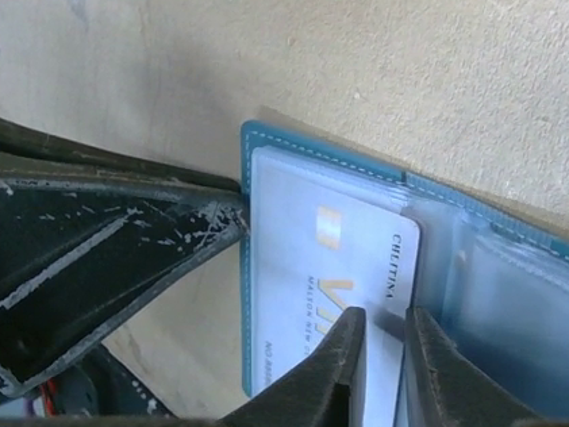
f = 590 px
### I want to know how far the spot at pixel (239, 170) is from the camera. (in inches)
about 7.8 in

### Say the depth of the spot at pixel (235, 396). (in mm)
about 243 mm

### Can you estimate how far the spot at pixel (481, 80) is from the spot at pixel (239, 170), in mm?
about 95 mm

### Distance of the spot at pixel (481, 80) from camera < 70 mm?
no

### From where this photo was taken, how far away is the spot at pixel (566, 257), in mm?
about 116 mm

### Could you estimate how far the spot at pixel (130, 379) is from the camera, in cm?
about 31.8 cm

